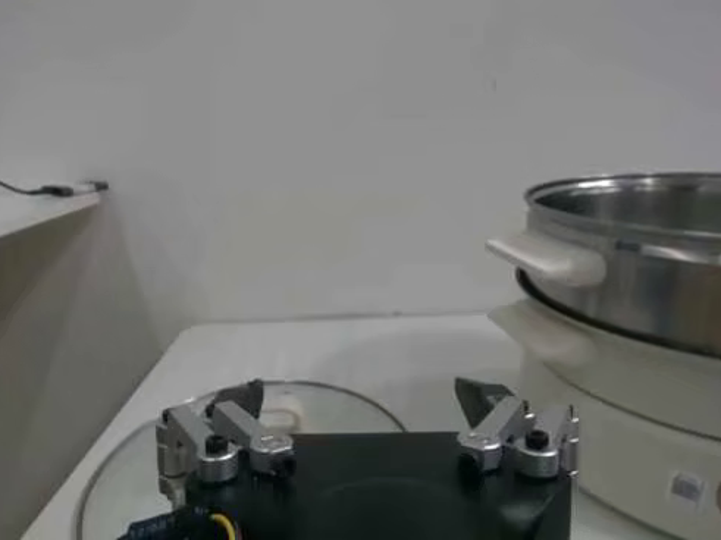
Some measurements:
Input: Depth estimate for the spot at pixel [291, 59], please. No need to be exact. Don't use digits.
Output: Six hundred twenty-four millimetres
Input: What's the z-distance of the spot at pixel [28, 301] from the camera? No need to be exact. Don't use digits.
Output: Seven hundred seventeen millimetres
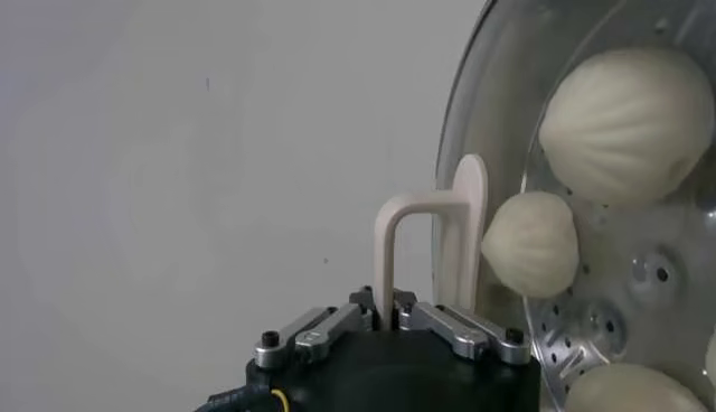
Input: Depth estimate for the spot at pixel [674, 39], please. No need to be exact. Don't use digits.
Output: One hundred seventy-four millimetres
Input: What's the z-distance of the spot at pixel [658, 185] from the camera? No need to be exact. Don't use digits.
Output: One hundred fifty-nine millimetres
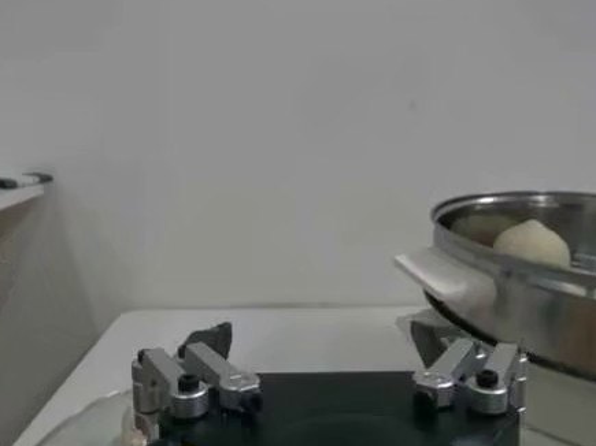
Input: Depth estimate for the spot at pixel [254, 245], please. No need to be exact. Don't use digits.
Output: Seven hundred eleven millimetres
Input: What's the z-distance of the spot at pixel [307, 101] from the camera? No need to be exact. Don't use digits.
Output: Six hundred fifty-two millimetres
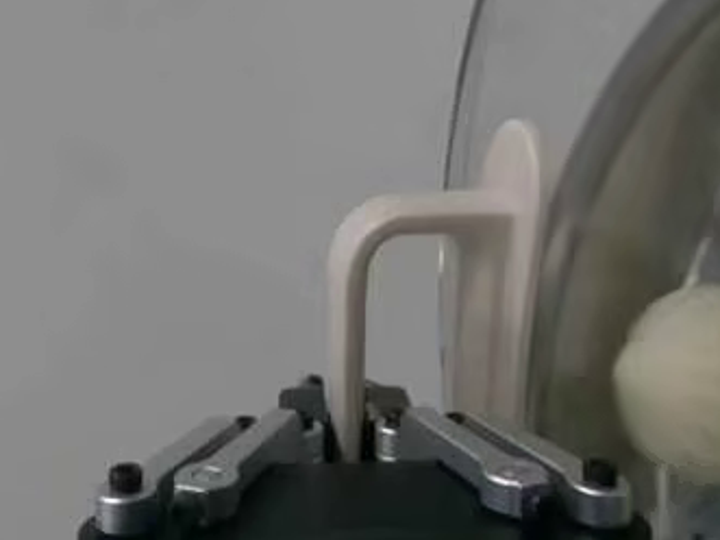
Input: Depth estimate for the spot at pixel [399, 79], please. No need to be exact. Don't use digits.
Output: Four hundred sixty-seven millimetres
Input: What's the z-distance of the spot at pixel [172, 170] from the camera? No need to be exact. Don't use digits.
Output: Four hundred fifty-eight millimetres
